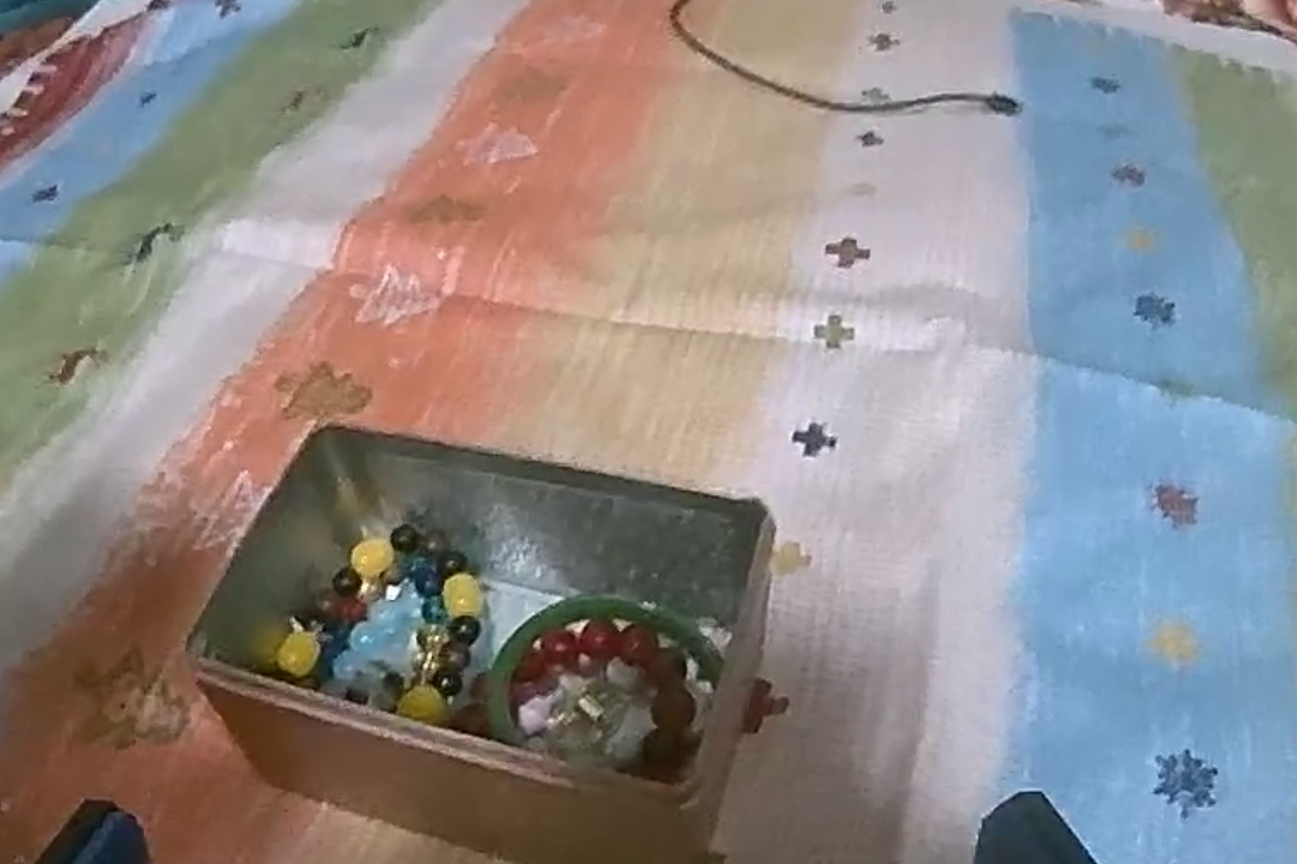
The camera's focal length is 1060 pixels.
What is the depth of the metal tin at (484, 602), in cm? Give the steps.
Real span ≈ 11.0 cm
Endpoints: (435, 835), (516, 456)
Span in pixels = sqrt((516 - 435)^2 + (835 - 456)^2) = 388 px
Depth = focal length * real span / span in pixels = 1060 * 11.0 / 388 = 30.1 cm
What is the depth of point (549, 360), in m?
0.422
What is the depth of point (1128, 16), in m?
0.620
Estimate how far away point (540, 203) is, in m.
0.491
